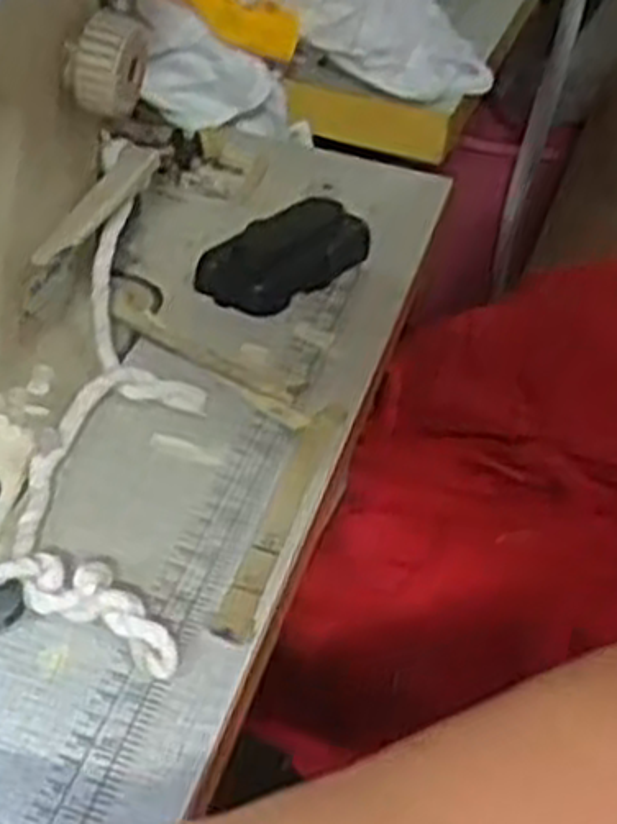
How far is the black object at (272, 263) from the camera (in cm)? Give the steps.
Opposite edges: (210, 298), (359, 218)
True span ≈ 9.1 cm
Span in pixels = sqrt((359 - 210)^2 + (298 - 218)^2) = 169 px
Focal length ≈ 1240 px
Depth = focal length * true span / span in pixels = 1240 * 9.1 / 169 = 66.8 cm
